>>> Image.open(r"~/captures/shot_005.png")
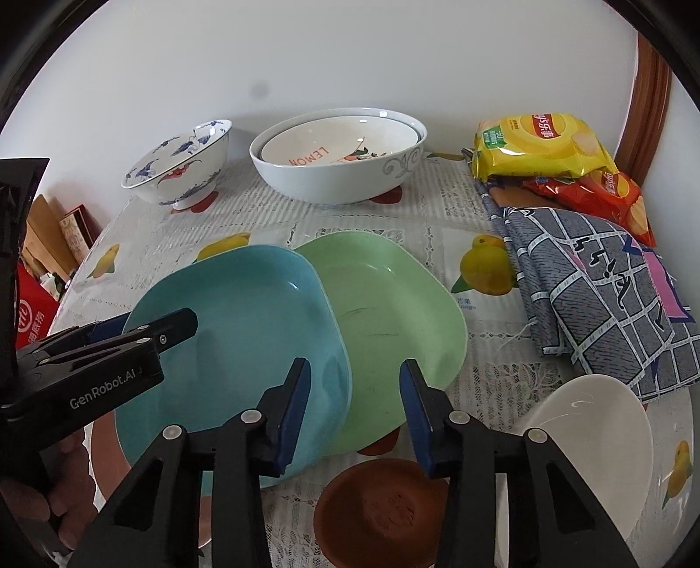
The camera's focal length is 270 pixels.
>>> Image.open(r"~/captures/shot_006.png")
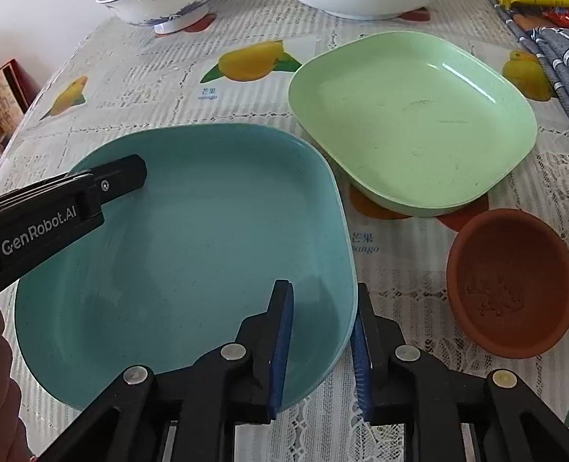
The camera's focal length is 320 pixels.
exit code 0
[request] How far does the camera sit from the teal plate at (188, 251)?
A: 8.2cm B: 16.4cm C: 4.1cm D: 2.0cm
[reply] B
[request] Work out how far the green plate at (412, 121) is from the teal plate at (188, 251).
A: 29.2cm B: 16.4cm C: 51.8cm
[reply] B
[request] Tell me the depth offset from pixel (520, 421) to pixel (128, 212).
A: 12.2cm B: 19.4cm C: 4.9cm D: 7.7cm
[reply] A
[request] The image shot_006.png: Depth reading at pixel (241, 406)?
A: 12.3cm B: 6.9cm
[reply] B
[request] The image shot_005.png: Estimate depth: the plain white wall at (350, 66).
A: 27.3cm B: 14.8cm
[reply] A
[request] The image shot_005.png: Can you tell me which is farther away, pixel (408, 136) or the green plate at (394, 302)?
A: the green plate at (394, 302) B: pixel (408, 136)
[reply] B
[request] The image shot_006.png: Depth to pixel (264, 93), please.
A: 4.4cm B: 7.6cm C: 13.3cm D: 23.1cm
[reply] D
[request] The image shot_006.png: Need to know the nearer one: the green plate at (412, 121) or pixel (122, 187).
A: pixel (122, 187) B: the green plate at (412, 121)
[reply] A
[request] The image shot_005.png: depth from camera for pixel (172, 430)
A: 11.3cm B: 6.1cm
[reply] B
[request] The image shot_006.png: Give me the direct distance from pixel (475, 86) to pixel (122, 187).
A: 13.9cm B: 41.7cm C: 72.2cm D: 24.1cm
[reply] D
